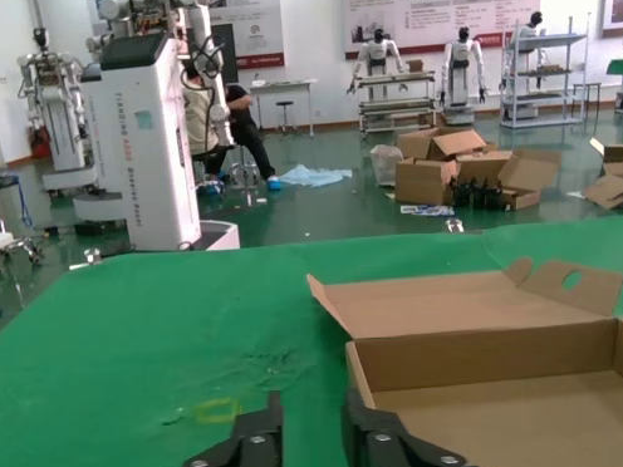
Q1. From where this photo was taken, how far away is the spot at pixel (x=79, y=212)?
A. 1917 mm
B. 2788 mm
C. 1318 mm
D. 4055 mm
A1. D.

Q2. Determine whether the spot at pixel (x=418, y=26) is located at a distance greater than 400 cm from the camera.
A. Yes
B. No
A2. A.

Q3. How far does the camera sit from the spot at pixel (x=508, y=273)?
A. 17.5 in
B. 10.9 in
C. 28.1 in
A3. C.

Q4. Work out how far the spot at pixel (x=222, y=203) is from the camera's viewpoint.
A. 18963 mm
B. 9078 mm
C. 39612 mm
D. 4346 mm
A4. D.

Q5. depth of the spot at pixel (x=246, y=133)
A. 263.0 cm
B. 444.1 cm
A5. B.

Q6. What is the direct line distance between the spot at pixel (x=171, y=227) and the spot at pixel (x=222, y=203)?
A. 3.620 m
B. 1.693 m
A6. B.

